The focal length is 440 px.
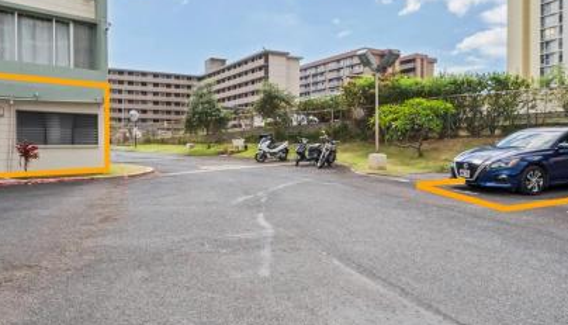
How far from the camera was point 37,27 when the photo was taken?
14.9 meters

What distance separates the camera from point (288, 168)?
18315 mm

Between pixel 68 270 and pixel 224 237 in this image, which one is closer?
pixel 68 270

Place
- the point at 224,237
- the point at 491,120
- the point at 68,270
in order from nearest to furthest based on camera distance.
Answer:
the point at 68,270 < the point at 224,237 < the point at 491,120

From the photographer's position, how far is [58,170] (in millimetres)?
15141

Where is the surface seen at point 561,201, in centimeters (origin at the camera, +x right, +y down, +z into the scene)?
(539, 73, 905)

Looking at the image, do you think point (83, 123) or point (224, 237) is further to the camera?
point (83, 123)

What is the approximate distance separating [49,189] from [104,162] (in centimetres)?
470

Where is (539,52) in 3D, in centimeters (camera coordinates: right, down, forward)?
(4382, -1914, 7762)

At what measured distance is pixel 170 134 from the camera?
5171cm

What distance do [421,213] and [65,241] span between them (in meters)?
5.61

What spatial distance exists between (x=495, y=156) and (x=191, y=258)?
24.6ft

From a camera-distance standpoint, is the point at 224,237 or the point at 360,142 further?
the point at 360,142

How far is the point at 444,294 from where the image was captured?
13.3 feet

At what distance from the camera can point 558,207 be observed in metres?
8.47

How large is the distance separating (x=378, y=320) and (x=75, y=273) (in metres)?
3.02

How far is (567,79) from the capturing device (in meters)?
21.4

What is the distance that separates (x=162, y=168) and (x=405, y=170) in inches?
393

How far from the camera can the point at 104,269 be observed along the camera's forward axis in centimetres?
466

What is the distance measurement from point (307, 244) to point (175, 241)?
1731 millimetres

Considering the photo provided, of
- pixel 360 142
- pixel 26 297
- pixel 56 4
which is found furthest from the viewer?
pixel 360 142

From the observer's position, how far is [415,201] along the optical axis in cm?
904

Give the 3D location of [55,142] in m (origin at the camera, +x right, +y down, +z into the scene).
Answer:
(-8.17, -0.72, 15.33)
